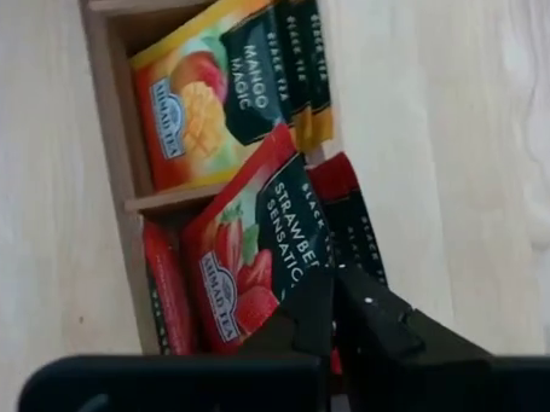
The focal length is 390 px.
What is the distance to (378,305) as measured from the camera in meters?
0.08

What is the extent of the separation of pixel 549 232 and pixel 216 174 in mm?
180

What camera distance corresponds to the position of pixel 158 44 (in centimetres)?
15.5

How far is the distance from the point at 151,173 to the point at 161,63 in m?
0.04

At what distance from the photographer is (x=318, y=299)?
80mm

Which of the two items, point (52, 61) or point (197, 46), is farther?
point (52, 61)

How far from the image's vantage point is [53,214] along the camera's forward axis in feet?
0.62

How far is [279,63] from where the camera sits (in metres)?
0.13

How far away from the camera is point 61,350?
0.18 meters

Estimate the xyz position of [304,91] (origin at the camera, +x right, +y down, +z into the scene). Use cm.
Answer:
(1.0, -3.9, 13.4)

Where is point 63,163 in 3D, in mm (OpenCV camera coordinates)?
(-101, -20, 191)

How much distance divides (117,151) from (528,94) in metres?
0.21

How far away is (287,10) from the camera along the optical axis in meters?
0.14

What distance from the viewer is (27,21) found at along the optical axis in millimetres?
197

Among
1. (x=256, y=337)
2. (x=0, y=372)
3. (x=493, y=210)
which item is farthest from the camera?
(x=493, y=210)

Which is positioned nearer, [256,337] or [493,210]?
[256,337]

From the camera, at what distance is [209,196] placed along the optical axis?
14.0cm

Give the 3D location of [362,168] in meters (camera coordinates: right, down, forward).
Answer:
(0.045, -0.019, 0.200)

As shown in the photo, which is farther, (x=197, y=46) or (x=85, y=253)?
(x=85, y=253)

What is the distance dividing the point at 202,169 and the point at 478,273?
149mm

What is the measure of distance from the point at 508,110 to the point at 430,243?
0.09 metres

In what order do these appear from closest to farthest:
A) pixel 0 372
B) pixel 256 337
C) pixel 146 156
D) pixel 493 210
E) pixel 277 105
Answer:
pixel 256 337
pixel 277 105
pixel 146 156
pixel 0 372
pixel 493 210

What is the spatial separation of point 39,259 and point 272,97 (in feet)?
0.45
